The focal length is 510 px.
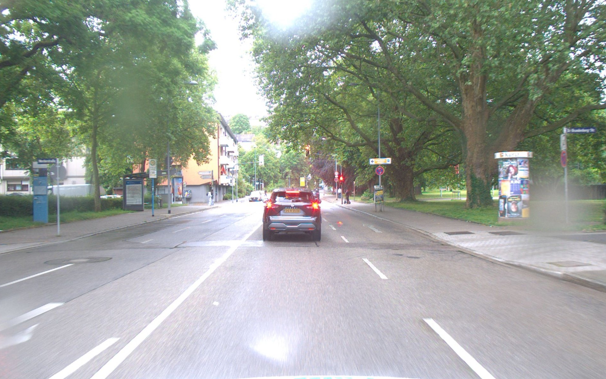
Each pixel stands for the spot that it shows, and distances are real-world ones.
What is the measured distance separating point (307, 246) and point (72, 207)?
24698mm

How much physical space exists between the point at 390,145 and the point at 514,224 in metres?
27.5

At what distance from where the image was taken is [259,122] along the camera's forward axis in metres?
47.0

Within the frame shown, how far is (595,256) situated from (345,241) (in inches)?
267

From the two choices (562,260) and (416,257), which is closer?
(562,260)

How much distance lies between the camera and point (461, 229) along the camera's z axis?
1979 cm

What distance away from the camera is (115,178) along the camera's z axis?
45.9 m

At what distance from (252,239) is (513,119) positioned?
19.0m

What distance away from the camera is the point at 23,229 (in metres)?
21.4

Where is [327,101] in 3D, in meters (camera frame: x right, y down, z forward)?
(2.19, -7.50, 45.72)

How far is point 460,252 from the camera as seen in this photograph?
1398cm

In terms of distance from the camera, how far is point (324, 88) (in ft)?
124

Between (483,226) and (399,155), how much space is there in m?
26.8

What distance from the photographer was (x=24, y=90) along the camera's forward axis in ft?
100

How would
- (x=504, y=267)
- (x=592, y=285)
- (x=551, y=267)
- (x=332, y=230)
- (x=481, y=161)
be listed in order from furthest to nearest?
(x=481, y=161), (x=332, y=230), (x=504, y=267), (x=551, y=267), (x=592, y=285)

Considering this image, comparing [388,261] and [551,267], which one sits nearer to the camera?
[551,267]

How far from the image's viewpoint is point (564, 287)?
27.0ft

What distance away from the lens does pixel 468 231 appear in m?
18.7

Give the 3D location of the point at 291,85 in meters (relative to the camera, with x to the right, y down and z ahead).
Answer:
(-0.79, -6.69, 34.70)

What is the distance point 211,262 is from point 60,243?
9088mm

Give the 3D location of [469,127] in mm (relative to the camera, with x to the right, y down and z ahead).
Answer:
(9430, -3321, 28968)

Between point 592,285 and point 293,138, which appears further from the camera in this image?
point 293,138

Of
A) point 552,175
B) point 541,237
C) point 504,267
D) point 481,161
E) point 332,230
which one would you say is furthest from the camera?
point 552,175
